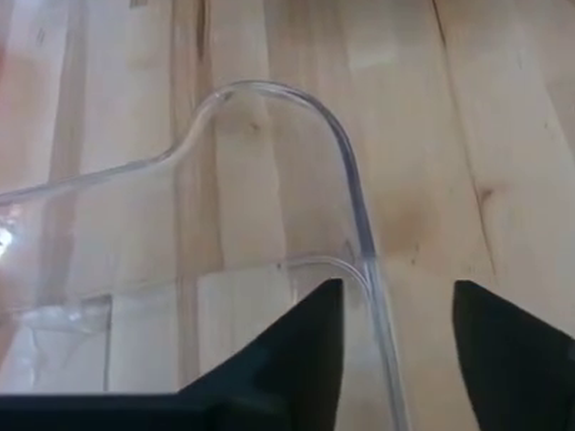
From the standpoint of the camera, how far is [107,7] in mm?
315

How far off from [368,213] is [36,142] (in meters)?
0.202

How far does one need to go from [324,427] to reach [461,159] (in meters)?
0.159

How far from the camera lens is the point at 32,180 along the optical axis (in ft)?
0.917

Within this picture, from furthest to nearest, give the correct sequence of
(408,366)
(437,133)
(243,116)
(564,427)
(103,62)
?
(103,62) > (243,116) > (437,133) > (408,366) > (564,427)

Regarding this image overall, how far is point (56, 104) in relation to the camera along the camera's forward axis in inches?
11.65

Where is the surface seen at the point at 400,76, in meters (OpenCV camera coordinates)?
(0.057, -0.071, 0.229)

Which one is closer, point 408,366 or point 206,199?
point 408,366

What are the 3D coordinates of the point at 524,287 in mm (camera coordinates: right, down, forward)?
(96, 29, 175)

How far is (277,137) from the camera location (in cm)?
23.9

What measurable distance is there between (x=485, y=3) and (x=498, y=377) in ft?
0.717

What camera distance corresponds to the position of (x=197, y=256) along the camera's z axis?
229 millimetres

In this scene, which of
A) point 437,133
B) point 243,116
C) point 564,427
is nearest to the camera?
point 564,427

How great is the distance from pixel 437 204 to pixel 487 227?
0.94 inches

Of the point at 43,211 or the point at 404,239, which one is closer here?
the point at 404,239

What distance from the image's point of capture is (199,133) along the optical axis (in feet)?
0.838

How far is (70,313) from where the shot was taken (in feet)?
0.786

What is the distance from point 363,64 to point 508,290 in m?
0.135

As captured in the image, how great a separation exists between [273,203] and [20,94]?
188mm

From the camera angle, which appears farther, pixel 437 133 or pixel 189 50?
pixel 189 50

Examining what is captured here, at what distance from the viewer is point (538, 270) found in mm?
176

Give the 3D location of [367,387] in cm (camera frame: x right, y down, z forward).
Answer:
(3.2, 6.9, 18.3)

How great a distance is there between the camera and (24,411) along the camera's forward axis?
3.8 cm
